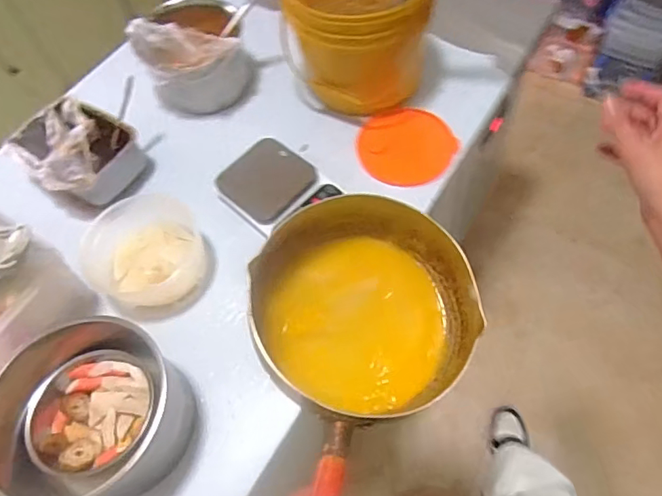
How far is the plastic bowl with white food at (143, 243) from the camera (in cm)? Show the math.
Edge pixels: (79, 252), (208, 252)
Real span ≈ 18.2 cm
Span in the image = 208 - 79 = 129 px
Focal length ≈ 510 px
Depth = focal length * real span / span in the image = 510 * 18.2 / 129 = 72.0 cm
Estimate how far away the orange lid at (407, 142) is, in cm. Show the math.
Edge pixels: (355, 146), (460, 146)
Real span ≈ 17.1 cm
Span in the image = 460 - 355 = 105 px
Depth = focal length * real span / span in the image = 510 * 17.1 / 105 = 83.1 cm
